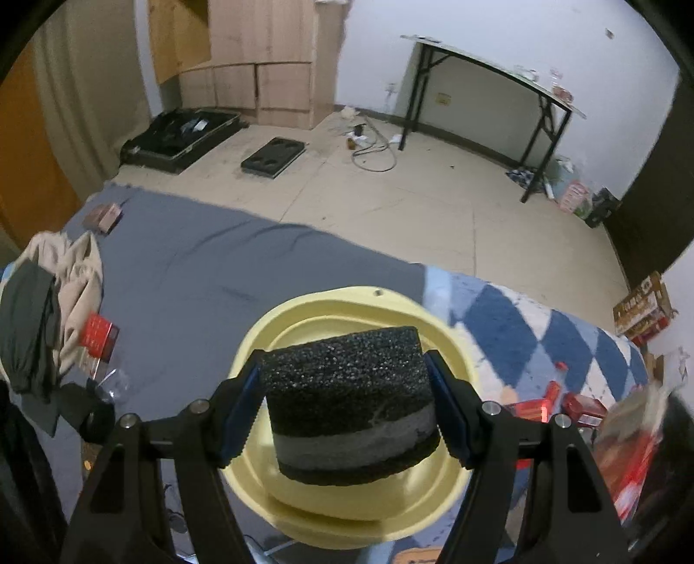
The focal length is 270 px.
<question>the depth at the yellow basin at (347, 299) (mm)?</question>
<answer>approximately 280 mm</answer>
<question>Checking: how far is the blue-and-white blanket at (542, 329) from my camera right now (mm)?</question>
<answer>approximately 304 mm</answer>
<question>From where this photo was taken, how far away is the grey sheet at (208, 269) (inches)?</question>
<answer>approximately 12.9 in</answer>
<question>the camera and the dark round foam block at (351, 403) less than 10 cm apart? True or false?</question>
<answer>true</answer>
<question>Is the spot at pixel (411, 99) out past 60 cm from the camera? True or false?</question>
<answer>true</answer>
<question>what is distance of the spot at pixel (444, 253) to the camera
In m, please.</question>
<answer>approximately 0.990 m</answer>
